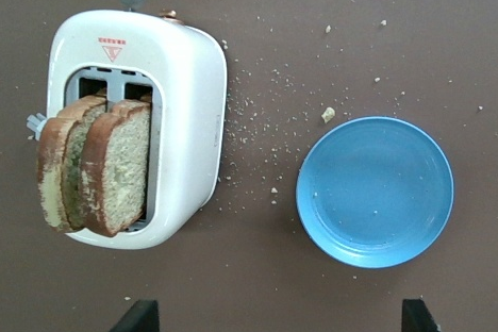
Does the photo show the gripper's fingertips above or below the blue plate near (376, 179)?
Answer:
below
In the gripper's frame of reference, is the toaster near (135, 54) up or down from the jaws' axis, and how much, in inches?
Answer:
5.1 up
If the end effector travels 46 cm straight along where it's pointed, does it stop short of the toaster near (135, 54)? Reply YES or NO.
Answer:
NO
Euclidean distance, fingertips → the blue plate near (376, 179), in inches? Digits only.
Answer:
15.0
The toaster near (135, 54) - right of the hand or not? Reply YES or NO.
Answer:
NO
